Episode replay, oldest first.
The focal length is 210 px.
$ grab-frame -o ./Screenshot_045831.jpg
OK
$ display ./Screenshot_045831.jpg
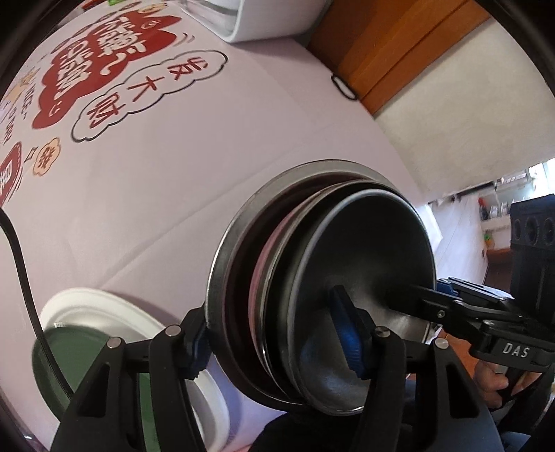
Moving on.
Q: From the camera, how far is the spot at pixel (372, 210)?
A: 10.0 cm
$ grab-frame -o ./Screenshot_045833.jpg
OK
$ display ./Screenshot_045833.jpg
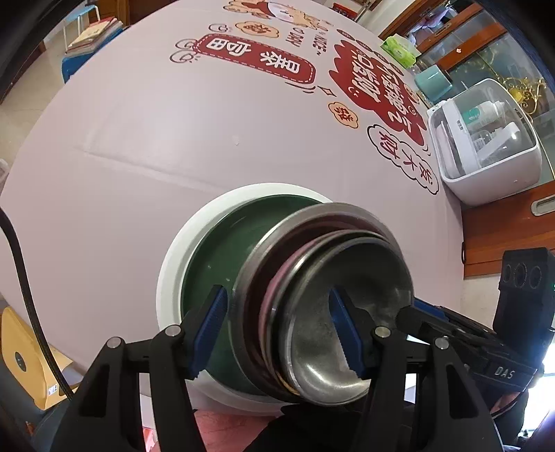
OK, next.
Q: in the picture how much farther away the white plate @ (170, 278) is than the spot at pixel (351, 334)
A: 8.1 cm
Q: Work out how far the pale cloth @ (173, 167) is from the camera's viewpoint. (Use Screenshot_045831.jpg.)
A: 17.6 cm
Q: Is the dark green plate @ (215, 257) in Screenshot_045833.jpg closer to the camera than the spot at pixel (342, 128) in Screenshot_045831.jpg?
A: yes
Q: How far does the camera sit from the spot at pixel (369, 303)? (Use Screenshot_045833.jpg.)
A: 13.4 cm
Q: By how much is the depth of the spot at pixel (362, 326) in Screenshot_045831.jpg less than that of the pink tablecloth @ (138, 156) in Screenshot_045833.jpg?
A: 9.9 cm
